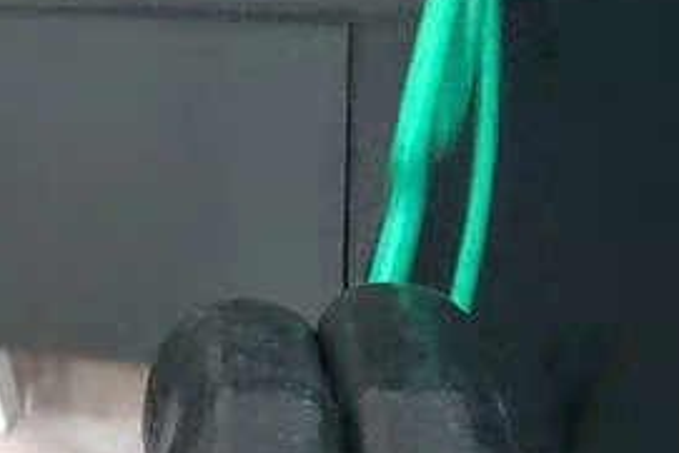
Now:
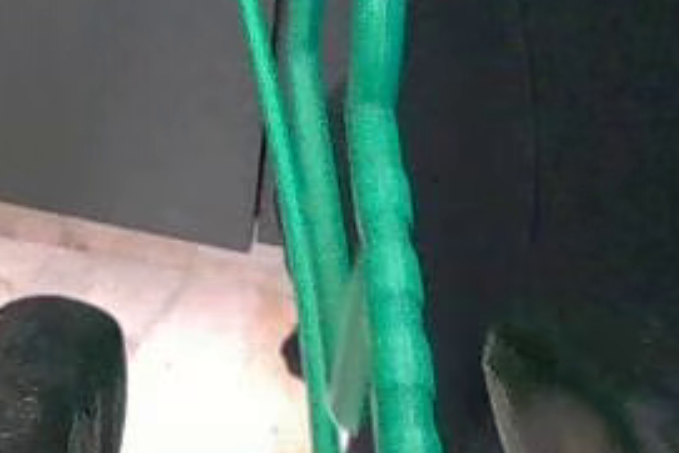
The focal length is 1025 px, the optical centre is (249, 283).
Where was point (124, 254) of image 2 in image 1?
hidden
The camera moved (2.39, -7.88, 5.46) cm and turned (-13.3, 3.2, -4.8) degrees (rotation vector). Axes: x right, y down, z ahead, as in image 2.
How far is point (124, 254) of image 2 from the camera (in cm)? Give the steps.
Same point in image 1: hidden, so can't triangulate
Depth ~ 101.6 cm
